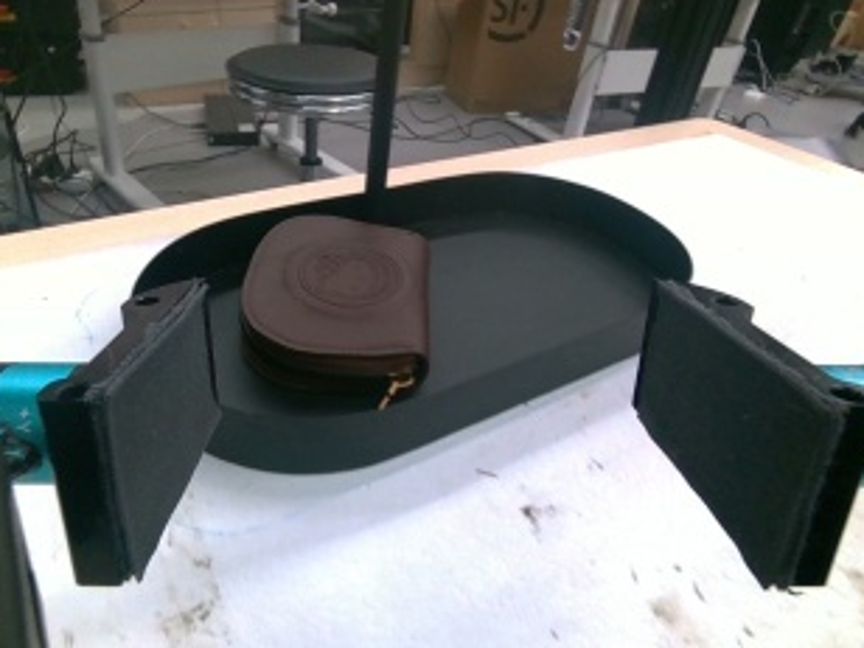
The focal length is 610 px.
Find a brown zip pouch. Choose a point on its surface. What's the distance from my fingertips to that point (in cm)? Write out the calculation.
Where the fingertips would meet: at (425, 351), depth ≈ 11.4 cm
Brown zip pouch: at (335, 290), depth ≈ 28.6 cm
Forward = object depth - fingertip depth = 28.6 - 11.4 = 17.2 cm
Right of the fingertips ≈ -2.7 cm
Down from the fingertips ≈ -1.7 cm
Straight-line distance = sqrt(forward^2 + right^2 + down^2) = sqrt(17.2^2 + (-2.7)^2 + (-1.7)^2) = 17.5 cm
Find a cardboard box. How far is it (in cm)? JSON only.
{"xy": [511, 65], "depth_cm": 241.7}
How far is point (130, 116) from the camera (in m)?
2.230
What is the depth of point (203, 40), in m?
1.655
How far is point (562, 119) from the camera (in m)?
2.509
